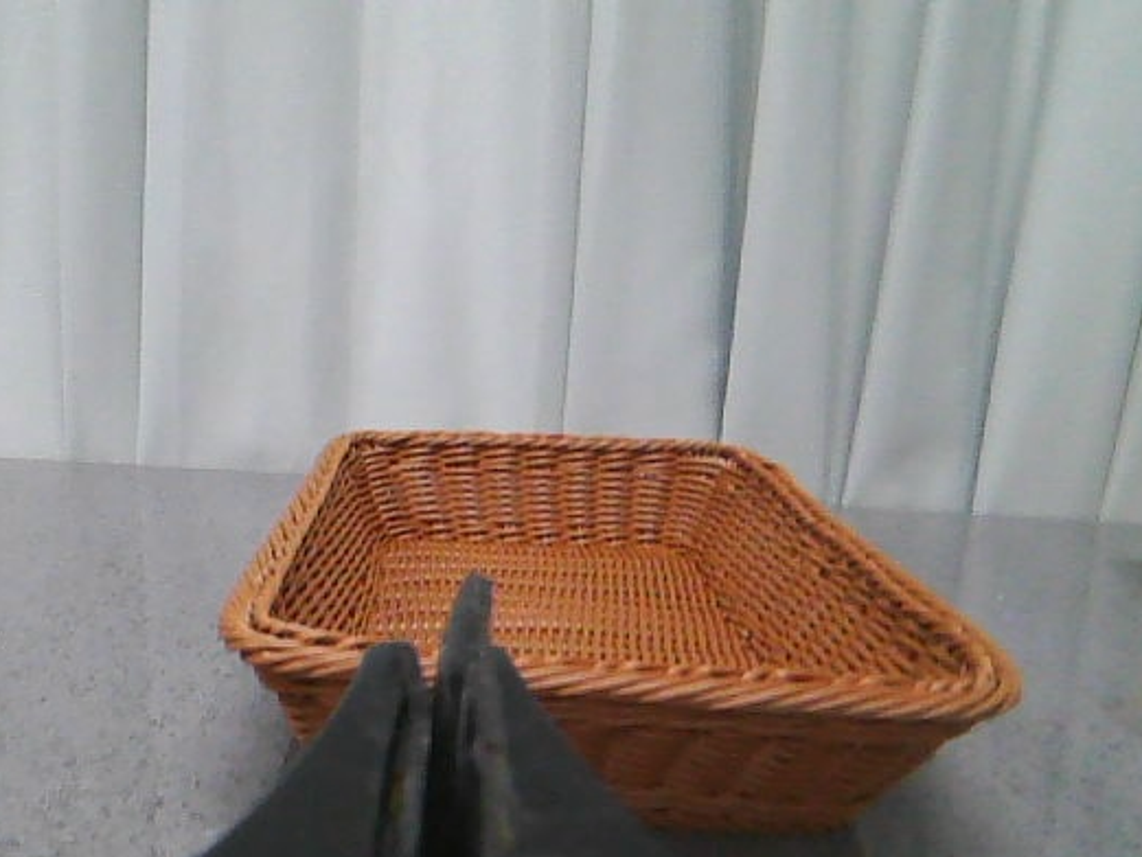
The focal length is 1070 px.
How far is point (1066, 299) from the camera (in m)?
0.759
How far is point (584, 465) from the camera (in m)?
0.617
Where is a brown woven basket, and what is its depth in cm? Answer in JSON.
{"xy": [667, 636], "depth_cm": 47.7}
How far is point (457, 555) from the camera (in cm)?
59.1
